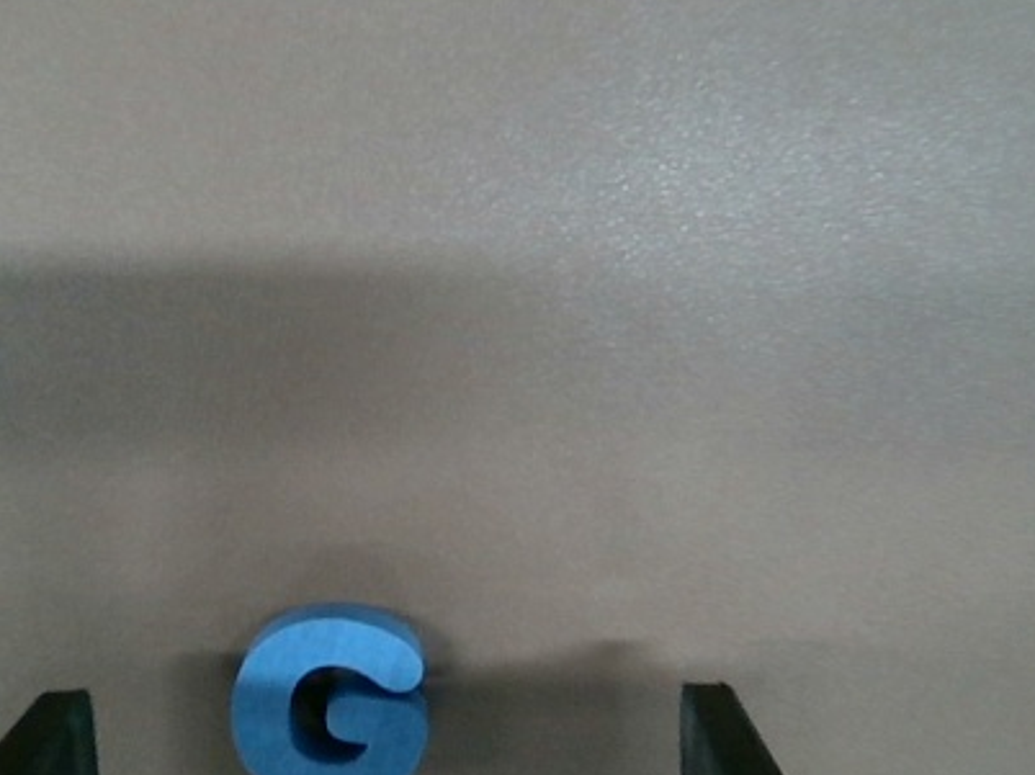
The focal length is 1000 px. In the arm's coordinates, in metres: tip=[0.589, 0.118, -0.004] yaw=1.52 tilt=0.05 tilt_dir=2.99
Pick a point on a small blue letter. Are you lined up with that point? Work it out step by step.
Small blue letter: pixel (351, 763)
Spot straight below the gripper: (390, 704)
Offset right in the picture ≈ -0.006 m
Offset up in the picture ≈ -0.007 m
Picture right, in the arm's axes = (cos(yaw), sin(yaw)) = (cos(1.52), sin(1.52)) = (0.051, 0.999)
Picture up, in the arm's axes = (-sin(yaw), cos(yaw)) = (-0.999, 0.051)
Move = offset right · picture right + offset up · picture up = -0.006 · (0.051, 0.999) + (-0.007) · (-0.999, 0.051) = (0.007, -0.006) m
Goal = tip + move = (0.589, 0.118) + (0.007, -0.006) = (0.596, 0.112) m
Length of the move = √(0.007² + (-0.006)²) = 0.009 m
Lined up (within 0.02 m)? 0.009 < 0.02, so yes
